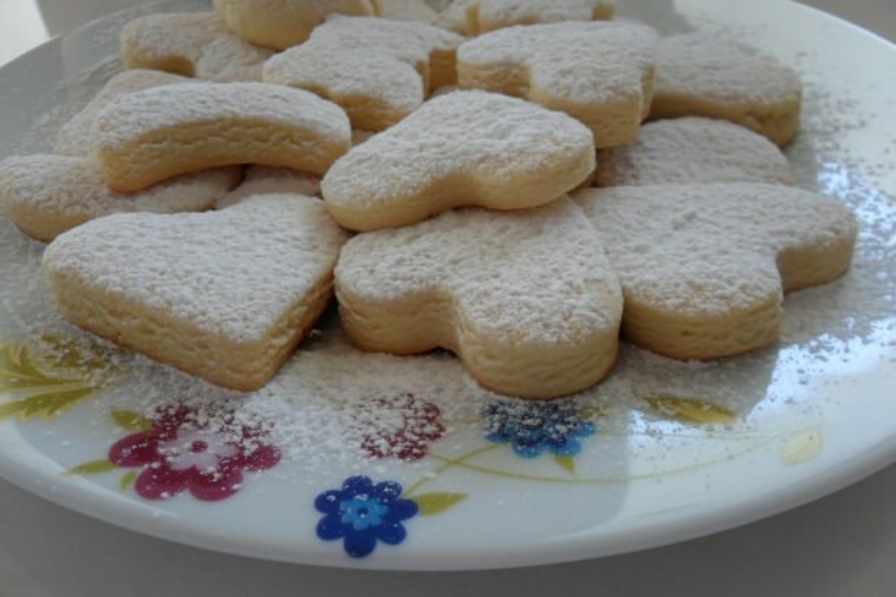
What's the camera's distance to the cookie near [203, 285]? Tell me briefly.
Roughly 12 in from the viewpoint.
